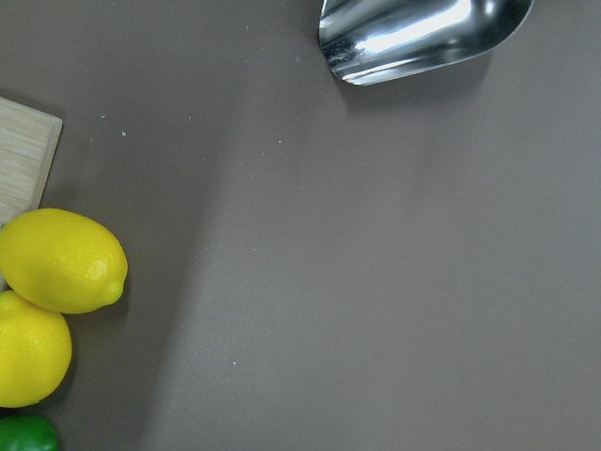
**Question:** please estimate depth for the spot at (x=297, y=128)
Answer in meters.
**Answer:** 0.339 m.

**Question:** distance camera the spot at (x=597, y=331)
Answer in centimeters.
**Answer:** 36.9 cm.

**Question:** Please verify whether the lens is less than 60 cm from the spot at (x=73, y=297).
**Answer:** Yes.

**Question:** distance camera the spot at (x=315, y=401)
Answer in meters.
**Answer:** 0.364 m.

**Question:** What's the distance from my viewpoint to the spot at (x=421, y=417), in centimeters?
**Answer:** 37.0 cm.

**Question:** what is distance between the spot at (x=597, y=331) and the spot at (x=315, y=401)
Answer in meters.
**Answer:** 0.249 m.

